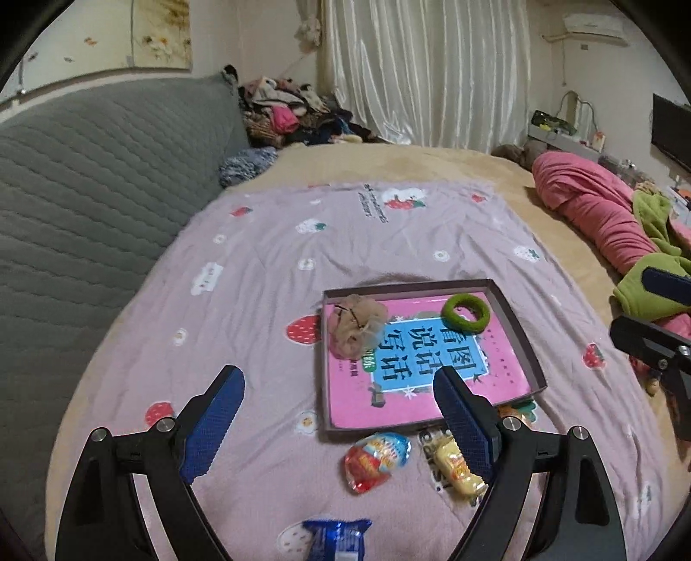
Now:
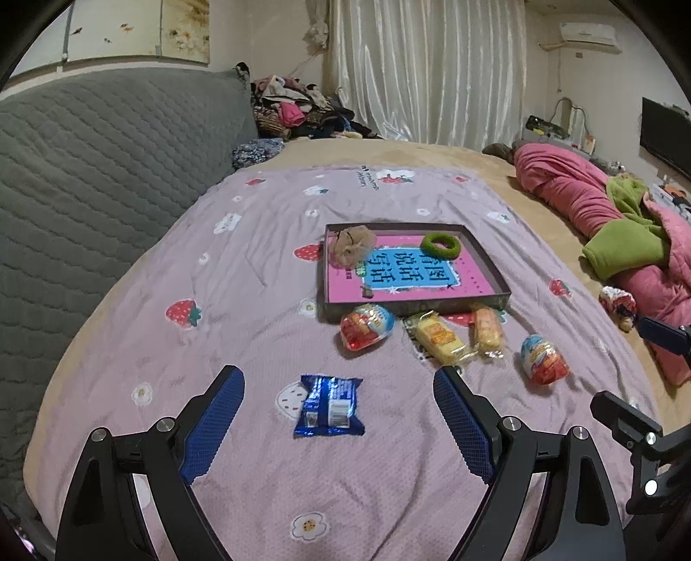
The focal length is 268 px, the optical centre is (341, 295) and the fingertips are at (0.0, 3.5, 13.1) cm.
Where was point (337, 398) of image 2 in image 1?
[343, 550]
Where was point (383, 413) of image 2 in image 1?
[392, 553]
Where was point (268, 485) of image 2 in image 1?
out of view
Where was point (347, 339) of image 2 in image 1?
[353, 479]
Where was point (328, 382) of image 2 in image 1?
[333, 532]
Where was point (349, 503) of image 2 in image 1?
out of view
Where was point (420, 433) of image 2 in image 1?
out of view
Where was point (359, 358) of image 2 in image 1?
[368, 493]
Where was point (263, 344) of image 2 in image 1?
[255, 476]
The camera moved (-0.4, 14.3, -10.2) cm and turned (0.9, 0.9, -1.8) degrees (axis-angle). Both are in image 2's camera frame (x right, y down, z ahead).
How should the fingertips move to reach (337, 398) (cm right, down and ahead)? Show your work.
Same point in image 1: (343, 550)
Lens distortion: too large to triangulate
Depth ≈ 26.8 cm
Right of the camera ≈ -0.5 cm
Down from the camera ≈ 10.9 cm
From the fingertips = (right, down, depth) − fingertips = (-0.5, 10.9, 26.8) − (0.0, 3.5, 13.1) = (-0.5, 7.4, 13.7) cm
Would closing now pinch that exact spot? no
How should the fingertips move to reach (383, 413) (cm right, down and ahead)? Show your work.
Same point in image 1: (392, 553)
Lens distortion: too large to triangulate
Depth ≈ 27.3 cm
Right of the camera ≈ 4.6 cm
Down from the camera ≈ 13.0 cm
From the fingertips = (right, down, depth) − fingertips = (4.6, 13.0, 27.3) − (0.0, 3.5, 13.1) = (4.6, 9.5, 14.2) cm
Would closing now pinch that exact spot? no
